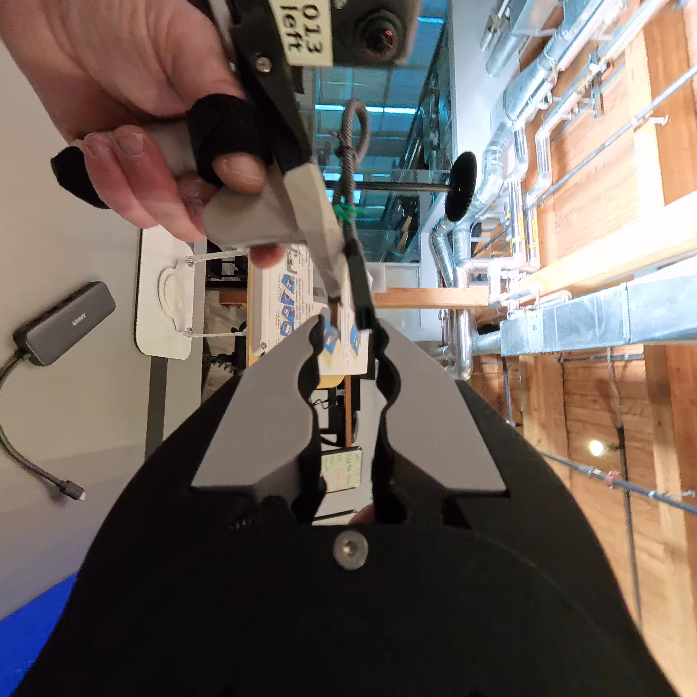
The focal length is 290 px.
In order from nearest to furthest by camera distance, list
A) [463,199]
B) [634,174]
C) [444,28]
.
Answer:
[463,199]
[634,174]
[444,28]

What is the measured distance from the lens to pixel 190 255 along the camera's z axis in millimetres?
596

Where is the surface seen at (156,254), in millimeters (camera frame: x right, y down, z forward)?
(-315, -154, 479)

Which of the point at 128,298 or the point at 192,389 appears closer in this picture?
the point at 128,298

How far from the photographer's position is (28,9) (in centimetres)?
11.8

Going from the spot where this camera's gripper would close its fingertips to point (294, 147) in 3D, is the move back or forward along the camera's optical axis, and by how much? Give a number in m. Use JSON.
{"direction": "back", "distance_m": 0.033}

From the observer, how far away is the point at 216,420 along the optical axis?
7.8cm

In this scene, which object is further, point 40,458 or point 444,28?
point 444,28

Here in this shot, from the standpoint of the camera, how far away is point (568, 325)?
187.5cm

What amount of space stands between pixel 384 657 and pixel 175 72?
189mm

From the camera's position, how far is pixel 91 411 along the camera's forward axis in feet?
1.159

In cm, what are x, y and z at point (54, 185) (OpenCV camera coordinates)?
(-30.7, -17.1, 30.6)

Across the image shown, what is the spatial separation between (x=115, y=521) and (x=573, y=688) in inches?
3.03

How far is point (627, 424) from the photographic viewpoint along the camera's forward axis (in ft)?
7.655

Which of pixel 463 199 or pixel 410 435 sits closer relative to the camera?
pixel 410 435

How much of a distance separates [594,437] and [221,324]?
3672mm

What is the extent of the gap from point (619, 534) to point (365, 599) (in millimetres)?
3564

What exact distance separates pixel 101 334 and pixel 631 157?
3.552 metres

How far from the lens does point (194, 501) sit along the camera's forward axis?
6.0 cm

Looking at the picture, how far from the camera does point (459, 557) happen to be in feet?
0.160

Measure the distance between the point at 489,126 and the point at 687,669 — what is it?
14.764 ft

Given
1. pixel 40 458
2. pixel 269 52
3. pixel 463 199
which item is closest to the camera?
pixel 269 52

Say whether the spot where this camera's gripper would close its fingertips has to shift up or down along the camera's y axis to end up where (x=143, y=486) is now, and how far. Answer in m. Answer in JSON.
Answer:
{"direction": "down", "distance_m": 0.044}

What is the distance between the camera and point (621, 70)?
2.402 metres

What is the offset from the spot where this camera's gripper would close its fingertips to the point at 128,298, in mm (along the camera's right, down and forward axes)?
(-316, -57, 267)

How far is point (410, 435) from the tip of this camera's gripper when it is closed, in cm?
8.7

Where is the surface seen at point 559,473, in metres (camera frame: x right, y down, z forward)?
(2.116, 1.253, 2.931)
